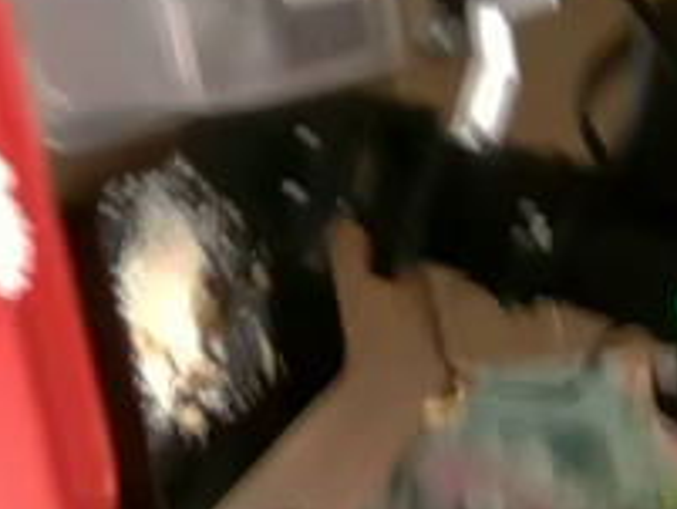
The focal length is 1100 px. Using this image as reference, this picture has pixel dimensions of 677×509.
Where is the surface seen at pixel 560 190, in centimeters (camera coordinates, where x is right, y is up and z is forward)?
(7.7, 2.4, 41.4)

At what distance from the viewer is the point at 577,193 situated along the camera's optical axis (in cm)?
41.3

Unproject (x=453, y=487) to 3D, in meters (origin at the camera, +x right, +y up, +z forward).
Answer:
(0.263, -0.567, 2.832)

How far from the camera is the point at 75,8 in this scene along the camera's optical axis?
1.626 feet

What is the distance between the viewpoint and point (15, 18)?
51.1 centimetres

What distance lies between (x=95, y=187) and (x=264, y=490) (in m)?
0.26

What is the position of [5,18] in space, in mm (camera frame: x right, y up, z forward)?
(-156, 111, 490)

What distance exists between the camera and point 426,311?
106.6 cm

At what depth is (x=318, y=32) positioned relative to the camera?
0.75 meters

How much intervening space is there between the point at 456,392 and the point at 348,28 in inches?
19.56

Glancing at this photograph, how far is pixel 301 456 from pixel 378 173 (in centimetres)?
41.2

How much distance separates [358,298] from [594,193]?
0.50m

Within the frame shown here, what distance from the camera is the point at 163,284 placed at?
618mm

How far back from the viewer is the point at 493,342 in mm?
1095

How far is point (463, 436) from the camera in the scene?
2800 millimetres

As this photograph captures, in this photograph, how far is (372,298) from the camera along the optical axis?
3.079 feet
